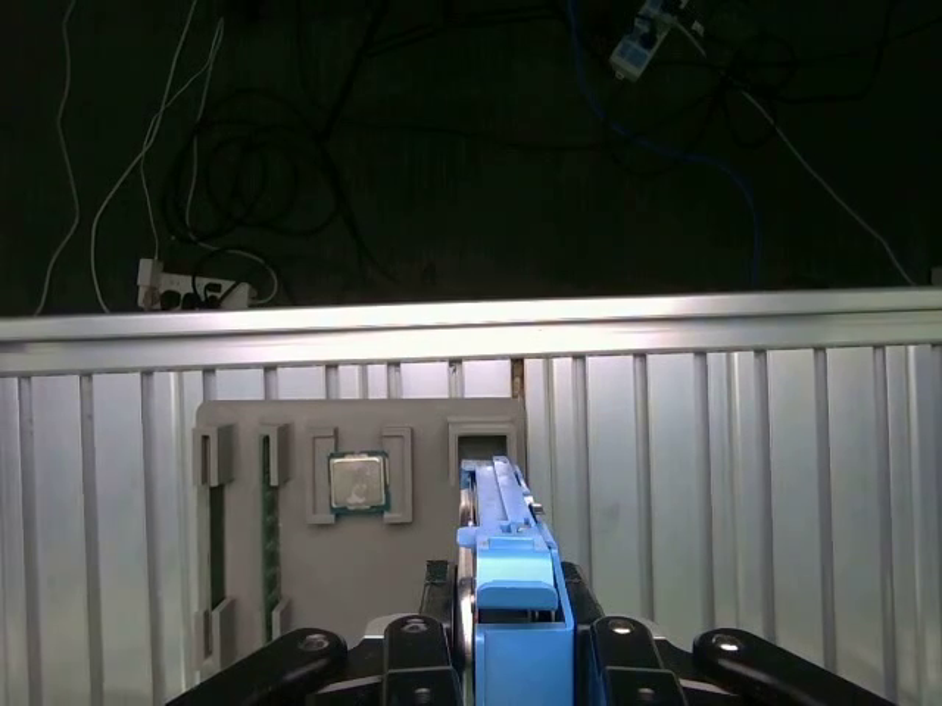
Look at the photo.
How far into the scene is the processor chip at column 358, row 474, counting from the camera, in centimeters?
About 35.5 centimeters from the camera.
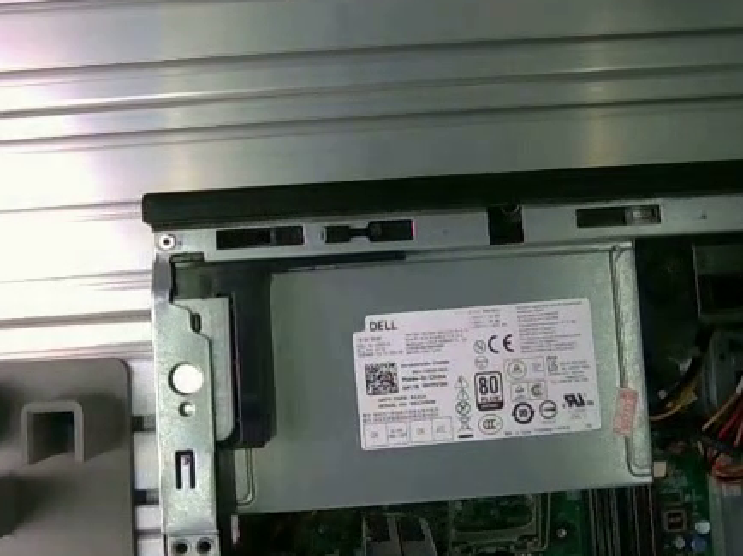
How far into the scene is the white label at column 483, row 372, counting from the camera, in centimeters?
About 21.7 centimeters from the camera.
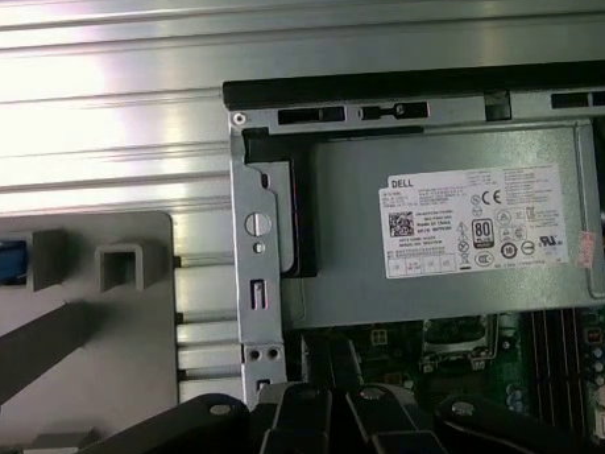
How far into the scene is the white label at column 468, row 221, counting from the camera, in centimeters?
About 21.7 centimeters from the camera.
